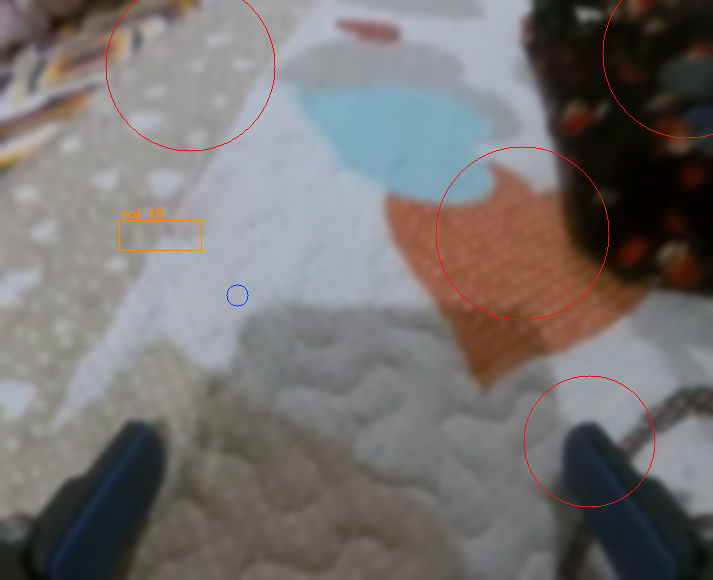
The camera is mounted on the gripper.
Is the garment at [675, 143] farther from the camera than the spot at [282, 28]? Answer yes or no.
No
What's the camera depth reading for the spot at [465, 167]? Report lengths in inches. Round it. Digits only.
7
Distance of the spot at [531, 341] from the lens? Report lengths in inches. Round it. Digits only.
5
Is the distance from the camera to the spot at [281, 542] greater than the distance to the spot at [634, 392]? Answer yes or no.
No
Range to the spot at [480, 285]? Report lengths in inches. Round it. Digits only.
6
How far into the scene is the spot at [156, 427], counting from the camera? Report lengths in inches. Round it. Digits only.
4
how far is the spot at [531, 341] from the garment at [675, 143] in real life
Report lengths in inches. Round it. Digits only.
3
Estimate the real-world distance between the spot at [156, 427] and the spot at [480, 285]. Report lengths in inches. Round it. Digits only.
4
